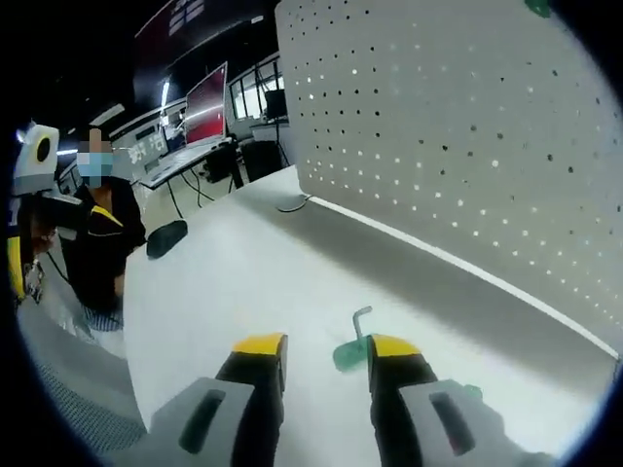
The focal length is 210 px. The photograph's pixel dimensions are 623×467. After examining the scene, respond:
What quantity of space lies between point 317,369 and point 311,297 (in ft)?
0.249

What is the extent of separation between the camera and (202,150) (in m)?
0.463

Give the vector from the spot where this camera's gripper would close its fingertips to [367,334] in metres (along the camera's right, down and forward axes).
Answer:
(0.026, 0.027, 0.035)

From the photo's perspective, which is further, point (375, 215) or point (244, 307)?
point (375, 215)

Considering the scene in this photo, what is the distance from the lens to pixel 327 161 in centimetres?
28.2

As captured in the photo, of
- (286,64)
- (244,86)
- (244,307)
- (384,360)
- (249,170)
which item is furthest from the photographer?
(244,86)

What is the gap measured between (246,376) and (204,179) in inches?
164.47

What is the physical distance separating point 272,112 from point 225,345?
2902 millimetres

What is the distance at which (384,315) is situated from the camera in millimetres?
175

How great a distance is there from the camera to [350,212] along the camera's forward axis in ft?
1.038

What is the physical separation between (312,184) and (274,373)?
12.01 inches

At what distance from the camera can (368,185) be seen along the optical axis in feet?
0.827

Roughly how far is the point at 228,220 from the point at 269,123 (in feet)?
8.356

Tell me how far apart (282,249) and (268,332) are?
0.118 m

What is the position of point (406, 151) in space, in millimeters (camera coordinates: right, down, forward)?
(85, -91, 188)

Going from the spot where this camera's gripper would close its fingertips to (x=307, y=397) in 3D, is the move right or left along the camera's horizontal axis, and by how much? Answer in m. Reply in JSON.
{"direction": "left", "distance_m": 0.024}

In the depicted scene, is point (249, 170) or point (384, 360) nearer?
point (384, 360)

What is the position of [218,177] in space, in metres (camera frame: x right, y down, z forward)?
(-1.863, -1.092, 3.186)

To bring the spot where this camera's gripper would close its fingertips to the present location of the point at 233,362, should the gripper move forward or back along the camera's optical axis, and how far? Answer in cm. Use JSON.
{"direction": "back", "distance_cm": 6.0}

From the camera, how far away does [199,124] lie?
529 millimetres

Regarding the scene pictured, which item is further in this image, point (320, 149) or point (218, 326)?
point (320, 149)

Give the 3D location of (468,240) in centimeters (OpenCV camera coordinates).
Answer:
(15.5, 0.2, 18.2)

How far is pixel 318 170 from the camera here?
307mm

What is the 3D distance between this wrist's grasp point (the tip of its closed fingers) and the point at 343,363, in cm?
4.7

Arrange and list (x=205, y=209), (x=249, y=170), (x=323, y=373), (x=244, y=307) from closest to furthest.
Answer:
(x=323, y=373) < (x=244, y=307) < (x=205, y=209) < (x=249, y=170)

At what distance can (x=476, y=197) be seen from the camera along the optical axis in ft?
0.508

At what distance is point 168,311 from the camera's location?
0.626 feet
